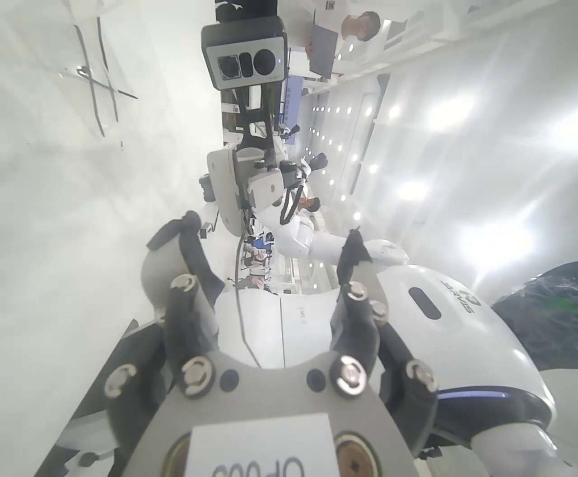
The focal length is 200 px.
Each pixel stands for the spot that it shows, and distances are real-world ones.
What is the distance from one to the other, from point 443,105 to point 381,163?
4.647ft

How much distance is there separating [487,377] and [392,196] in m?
5.09

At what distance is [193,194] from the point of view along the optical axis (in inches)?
18.25

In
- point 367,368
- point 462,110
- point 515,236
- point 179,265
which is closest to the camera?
point 367,368

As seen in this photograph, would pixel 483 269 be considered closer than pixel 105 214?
No

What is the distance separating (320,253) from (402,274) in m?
0.20

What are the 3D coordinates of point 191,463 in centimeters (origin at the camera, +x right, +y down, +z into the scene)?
(-1.9, 4.8, 4.3)

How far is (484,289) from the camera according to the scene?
3365 millimetres

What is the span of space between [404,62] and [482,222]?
3.81 m

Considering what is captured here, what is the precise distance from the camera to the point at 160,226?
1.094 feet

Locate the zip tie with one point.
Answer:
(90, 82)

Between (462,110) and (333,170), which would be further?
(333,170)

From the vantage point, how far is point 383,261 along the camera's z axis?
0.55m

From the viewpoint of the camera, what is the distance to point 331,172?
6383 millimetres

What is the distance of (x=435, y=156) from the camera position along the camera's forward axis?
12.905ft

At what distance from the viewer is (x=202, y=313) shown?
0.08 m

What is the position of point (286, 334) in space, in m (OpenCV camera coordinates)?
(0.016, 0.170, 0.353)

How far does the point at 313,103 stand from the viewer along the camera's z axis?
19.797ft
